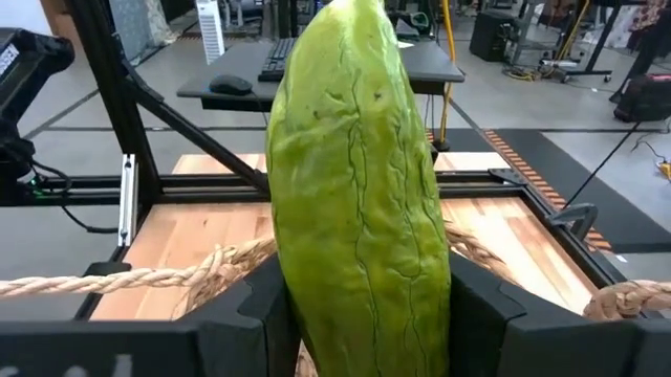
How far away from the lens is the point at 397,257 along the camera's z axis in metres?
0.072

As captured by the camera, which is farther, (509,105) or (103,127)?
(509,105)

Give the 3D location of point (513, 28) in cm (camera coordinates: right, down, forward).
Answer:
(229.9, -206.5, 428.5)

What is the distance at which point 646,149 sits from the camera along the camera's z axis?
8.801 feet

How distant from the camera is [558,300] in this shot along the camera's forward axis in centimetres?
48.6

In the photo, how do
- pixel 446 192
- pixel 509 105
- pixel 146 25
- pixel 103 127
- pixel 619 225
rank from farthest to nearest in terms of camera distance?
pixel 146 25 > pixel 509 105 > pixel 103 127 > pixel 619 225 > pixel 446 192

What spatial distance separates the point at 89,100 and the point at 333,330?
389.2 centimetres

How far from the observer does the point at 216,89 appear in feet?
3.040

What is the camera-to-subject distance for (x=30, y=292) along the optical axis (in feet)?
0.610

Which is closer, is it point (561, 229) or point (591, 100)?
point (561, 229)

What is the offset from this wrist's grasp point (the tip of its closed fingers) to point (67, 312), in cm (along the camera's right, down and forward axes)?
(-35.9, 14.2, 33.2)

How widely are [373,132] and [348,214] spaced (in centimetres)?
1.8

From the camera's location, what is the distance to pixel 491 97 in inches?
135.81

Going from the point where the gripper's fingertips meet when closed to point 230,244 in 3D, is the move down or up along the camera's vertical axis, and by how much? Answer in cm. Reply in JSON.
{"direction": "down", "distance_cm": 7.0}

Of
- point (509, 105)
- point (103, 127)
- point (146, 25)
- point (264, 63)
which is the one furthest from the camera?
point (146, 25)

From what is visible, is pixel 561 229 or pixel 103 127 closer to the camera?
pixel 561 229

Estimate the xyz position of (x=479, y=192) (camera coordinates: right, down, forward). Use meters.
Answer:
(0.294, 0.003, 0.678)

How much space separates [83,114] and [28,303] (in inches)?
122.07

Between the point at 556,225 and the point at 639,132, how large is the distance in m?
3.302

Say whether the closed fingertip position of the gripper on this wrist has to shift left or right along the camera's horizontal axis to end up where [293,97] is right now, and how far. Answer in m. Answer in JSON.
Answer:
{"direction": "left", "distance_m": 0.020}

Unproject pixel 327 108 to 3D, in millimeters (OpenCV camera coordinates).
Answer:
(-1, -17, 72)

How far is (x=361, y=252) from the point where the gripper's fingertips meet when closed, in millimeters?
39

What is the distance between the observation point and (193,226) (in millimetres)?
582

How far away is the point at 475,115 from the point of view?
10.084 feet

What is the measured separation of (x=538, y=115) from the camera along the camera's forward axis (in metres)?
3.130

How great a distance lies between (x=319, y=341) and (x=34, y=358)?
0.052 metres

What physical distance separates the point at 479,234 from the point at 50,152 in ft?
9.590
